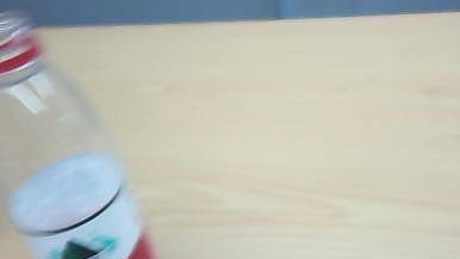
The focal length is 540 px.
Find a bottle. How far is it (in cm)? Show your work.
Location: (55, 172)
Endpoints: (11, 219), (118, 160)
Span in the image = sqrt((118 - 11)^2 + (219 - 160)^2) = 122 px
Actual span: about 6.1 cm
Distance from the camera = focal length * actual span / span in the image = 540 * 6.1 / 122 = 27.0 cm
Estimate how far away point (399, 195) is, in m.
0.441
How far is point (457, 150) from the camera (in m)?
0.474
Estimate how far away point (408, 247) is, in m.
0.396
